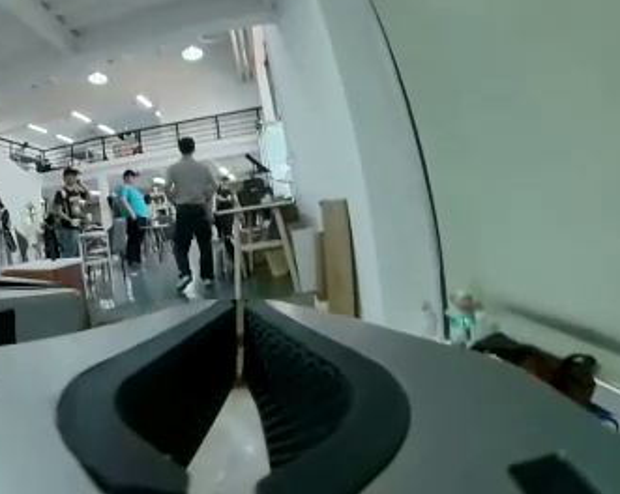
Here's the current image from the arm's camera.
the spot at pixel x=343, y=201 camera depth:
4.6ft
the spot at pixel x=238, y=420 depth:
4.5ft
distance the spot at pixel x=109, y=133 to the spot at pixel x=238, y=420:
14.8ft
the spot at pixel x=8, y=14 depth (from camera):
2.9ft
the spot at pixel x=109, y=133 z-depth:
11.8ft
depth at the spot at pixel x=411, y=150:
3.5ft
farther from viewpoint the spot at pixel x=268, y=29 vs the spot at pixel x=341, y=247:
the spot at pixel x=268, y=29
